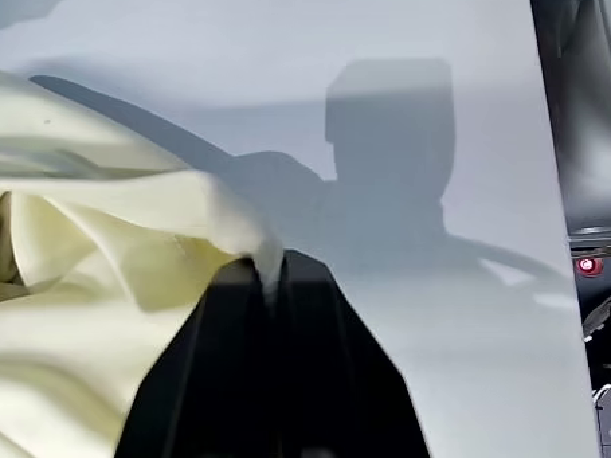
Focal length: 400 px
Which one's further back, the pinched T-shirt at (49, 265) or the point at (427, 105)? The point at (427, 105).
How far is the point at (275, 134) from me, looking through this camera? 16.1 cm.
Which of the point at (7, 212) and the point at (340, 47) is the camera farther from? The point at (340, 47).
From where the camera is, is the point at (512, 359) the more distant one compared to the point at (305, 98)? (Y/N) N.
Please tell me the depth of the point at (309, 223) as seen from the camera. 15.2 cm.
Estimate the distance that separates the pinched T-shirt at (49, 265) and the point at (275, 134). 9.1 cm.
